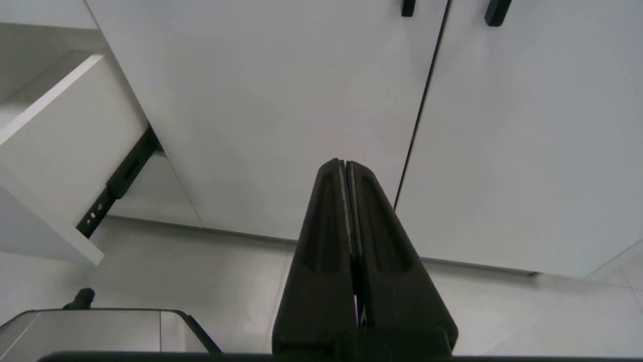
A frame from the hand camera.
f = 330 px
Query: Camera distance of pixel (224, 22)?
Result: 342mm
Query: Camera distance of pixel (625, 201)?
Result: 465mm
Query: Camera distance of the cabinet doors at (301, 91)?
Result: 395mm
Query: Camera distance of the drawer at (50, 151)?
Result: 355mm
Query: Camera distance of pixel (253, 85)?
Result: 399mm
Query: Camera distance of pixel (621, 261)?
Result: 557mm
